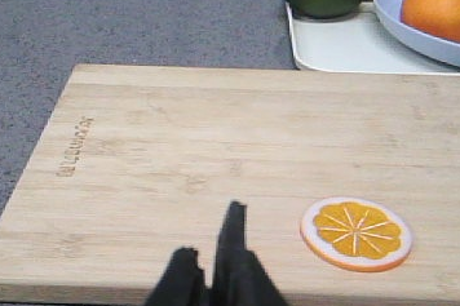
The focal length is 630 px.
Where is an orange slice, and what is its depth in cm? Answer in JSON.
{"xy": [350, 231], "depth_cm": 34.0}
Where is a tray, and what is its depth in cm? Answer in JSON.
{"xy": [355, 44], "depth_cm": 59.4}
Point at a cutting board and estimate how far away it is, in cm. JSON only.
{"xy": [144, 156], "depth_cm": 40.3}
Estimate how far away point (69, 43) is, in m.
0.590
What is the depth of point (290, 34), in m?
0.587
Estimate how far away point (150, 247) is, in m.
0.334
